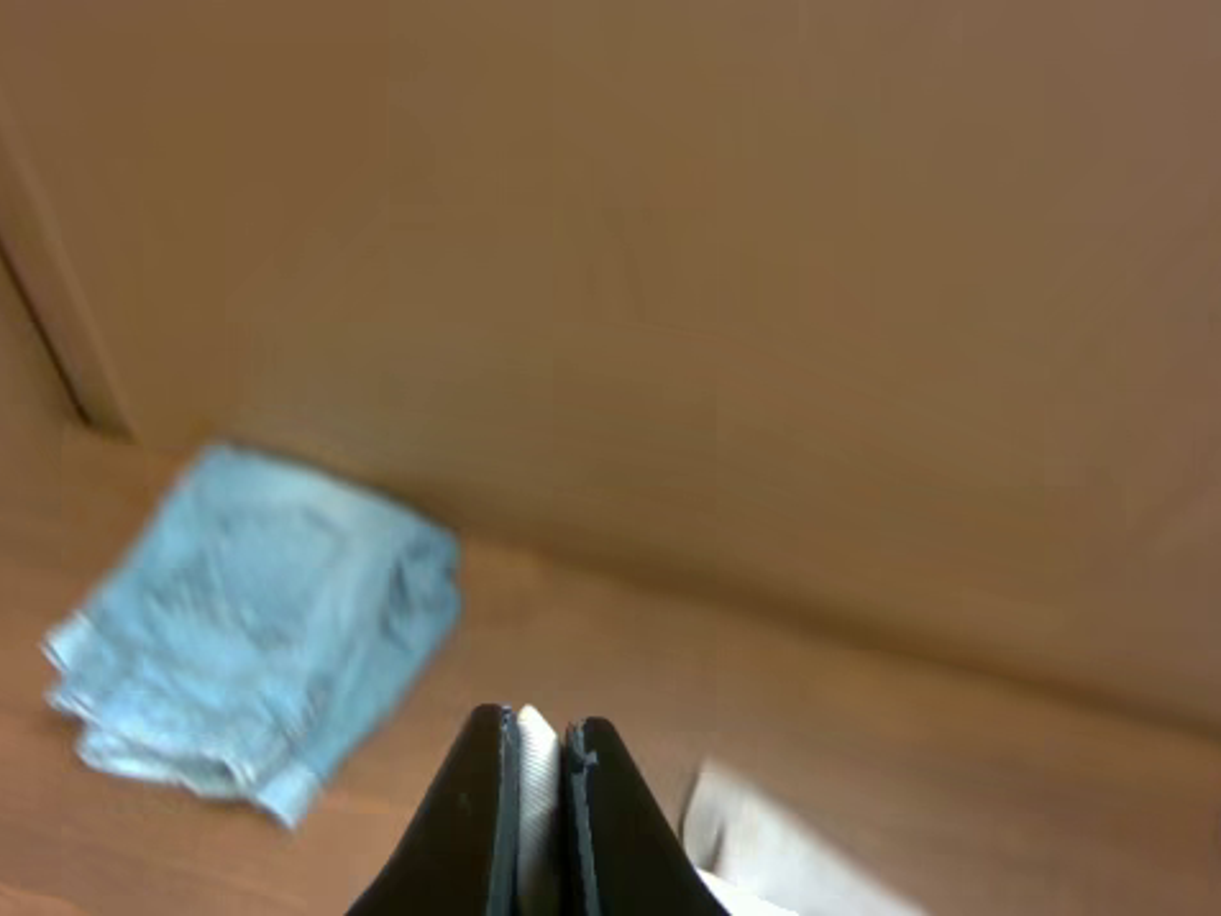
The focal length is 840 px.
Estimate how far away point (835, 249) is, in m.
0.471
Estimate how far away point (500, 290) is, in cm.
55.1
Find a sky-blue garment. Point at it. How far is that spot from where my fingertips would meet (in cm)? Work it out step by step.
Where the fingertips would meet: pixel (547, 752), depth ≈ 9.5 cm
Sky-blue garment: pixel (249, 643), depth ≈ 63.3 cm
Forward = object depth - fingertip depth = 63.3 - 9.5 = 53.8 cm
Right of the fingertips ≈ -23.3 cm
Down from the fingertips ≈ 10.8 cm
Straight-line distance = √(forward² + right² + down²) = √(53.8² + (-23.3)² + 10.8²) = 59.6 cm
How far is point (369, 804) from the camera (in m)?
0.602
